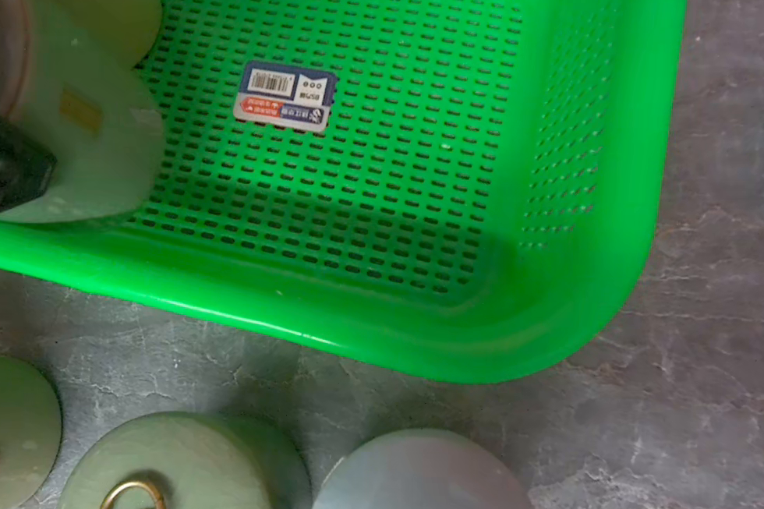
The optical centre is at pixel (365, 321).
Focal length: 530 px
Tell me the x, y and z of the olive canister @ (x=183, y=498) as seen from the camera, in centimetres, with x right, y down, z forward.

(-6.1, 5.8, 17.8)

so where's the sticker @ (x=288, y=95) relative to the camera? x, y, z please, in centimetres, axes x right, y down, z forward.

(-4.4, -11.7, 30.3)

